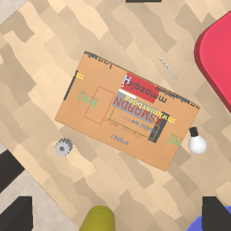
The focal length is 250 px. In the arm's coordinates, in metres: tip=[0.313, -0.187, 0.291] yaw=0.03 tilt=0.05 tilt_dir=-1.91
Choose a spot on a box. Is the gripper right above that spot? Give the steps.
Box: pixel (126, 111)
Where the gripper would land: (126, 114)
Offset right in the picture: about 0.000 m
Offset up in the picture: about 0.004 m
Picture right, in the arm's axes = (cos(yaw), sin(yaw)) = (cos(0.03), sin(0.03)) = (1.000, 0.030)
Picture up, in the arm's axes = (-sin(yaw), cos(yaw)) = (-0.030, 1.000)
Move = offset right * picture right + offset up * picture up = 0.000 * (1.000, 0.030) + 0.004 * (-0.030, 1.000) = (0.000, 0.004) m
Target = tip + move = (0.313, -0.187) + (0.000, 0.004) = (0.313, -0.183) m
Distance to move = sqrt(0.000^2 + 0.004^2) = 0.004 m
Lined up (within 0.02 m)? 0.004 < 0.02, so yes
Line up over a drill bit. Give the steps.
Drill bit: pixel (168, 68)
Where the gripper would land: (126, 114)
Offset right in the picture: about 0.072 m
Offset up in the picture: about 0.065 m
Picture right, in the arm's axes = (cos(yaw), sin(yaw)) = (cos(0.03), sin(0.03)) = (1.000, 0.030)
Picture up, in the arm's axes = (-sin(yaw), cos(yaw)) = (-0.030, 1.000)
Move = offset right * picture right + offset up * picture up = 0.072 * (1.000, 0.030) + 0.065 * (-0.030, 1.000) = (0.070, 0.067) m
Target = tip + move = (0.313, -0.187) + (0.070, 0.067) = (0.383, -0.120) m
Distance to move = sqrt(0.070^2 + 0.067^2) = 0.097 m
Lined up before moving (within 0.02 m)? 0.097 >= 0.02, so no
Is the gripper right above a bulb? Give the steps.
Bulb: pixel (196, 142)
Where the gripper would land: (126, 114)
Offset right in the picture: about 0.118 m
Offset up in the picture: about -0.060 m
Picture right, in the arm's axes = (cos(yaw), sin(yaw)) = (cos(0.03), sin(0.03)) = (1.000, 0.030)
Picture up, in the arm's axes = (-sin(yaw), cos(yaw)) = (-0.030, 1.000)
Move = offset right * picture right + offset up * picture up = 0.118 * (1.000, 0.030) + (-0.060) * (-0.030, 1.000) = (0.120, -0.056) m
Target = tip + move = (0.313, -0.187) + (0.120, -0.056) = (0.433, -0.243) m
Distance to move = sqrt(0.120^2 + (-0.056)^2) = 0.132 m
Lined up (within 0.02 m)? 0.132 >= 0.02, so no
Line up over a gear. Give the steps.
Gear: pixel (64, 147)
Where the gripper would land: (126, 114)
Offset right in the picture: about -0.111 m
Offset up in the picture: about -0.071 m
Picture right, in the arm's axes = (cos(yaw), sin(yaw)) = (cos(0.03), sin(0.03)) = (1.000, 0.030)
Picture up, in the arm's axes = (-sin(yaw), cos(yaw)) = (-0.030, 1.000)
Move = offset right * picture right + offset up * picture up = -0.111 * (1.000, 0.030) + (-0.071) * (-0.030, 1.000) = (-0.109, -0.074) m
Target = tip + move = (0.313, -0.187) + (-0.109, -0.074) = (0.204, -0.261) m
Distance to move = sqrt((-0.109)^2 + (-0.074)^2) = 0.132 m
Lined up before moving (within 0.02 m)? 0.132 >= 0.02, so no
